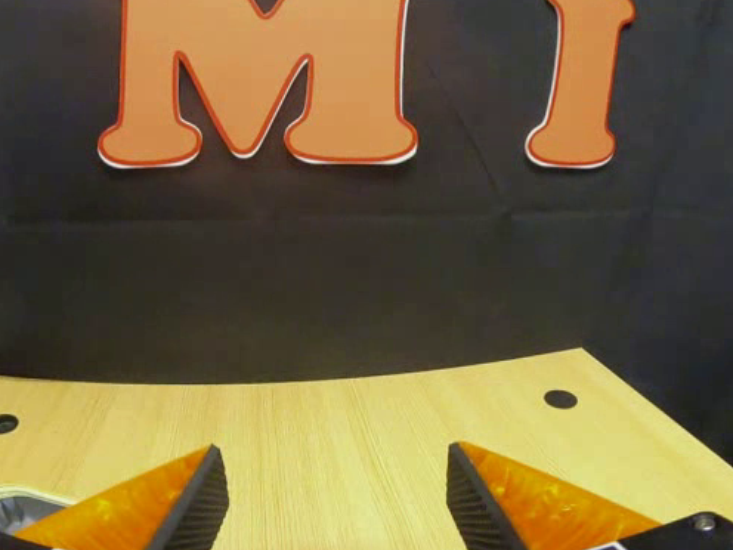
Question: I want to know how far the surface at <376, 33> is from the camera.
Answer: 17.4 inches

Question: From the camera, how far is the surface at <395, 286>?
Answer: 24.5 inches

Question: Does the surface at <563, 512> or the surface at <263, 371> sit farther from the camera?
Answer: the surface at <263, 371>

Question: depth from camera for the surface at <216, 377>
Answer: 25.4 inches

Question: Quick one: the surface at <133, 160> or the surface at <537, 222>, which is farther out from the camera?
Answer: the surface at <537, 222>

